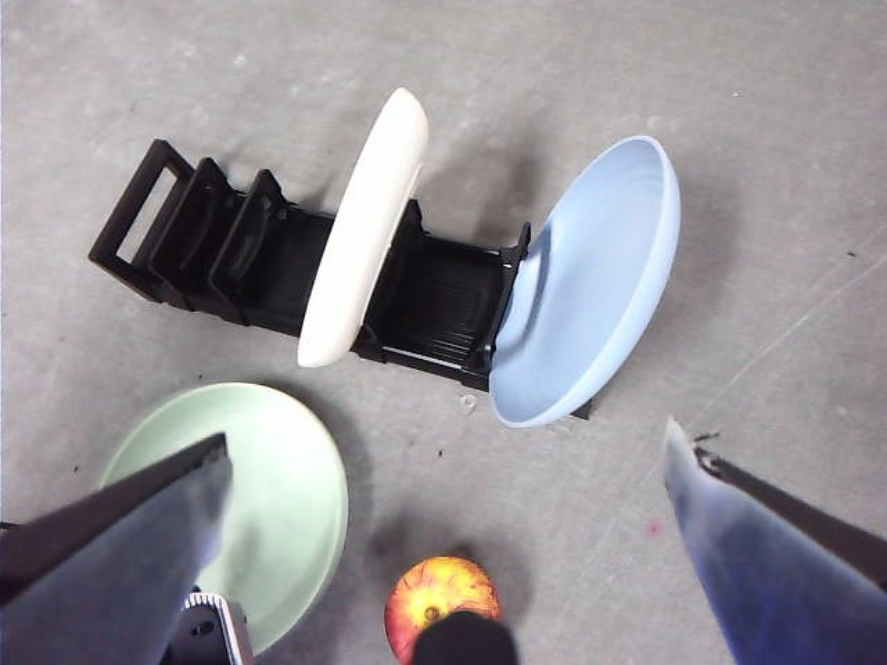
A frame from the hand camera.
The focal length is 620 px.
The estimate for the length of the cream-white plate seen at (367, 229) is 18 centimeters.
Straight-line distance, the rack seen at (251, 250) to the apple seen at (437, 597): 32 centimeters.
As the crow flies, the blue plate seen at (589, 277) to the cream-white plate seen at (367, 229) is 17 centimeters.
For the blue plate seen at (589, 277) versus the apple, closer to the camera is the apple.
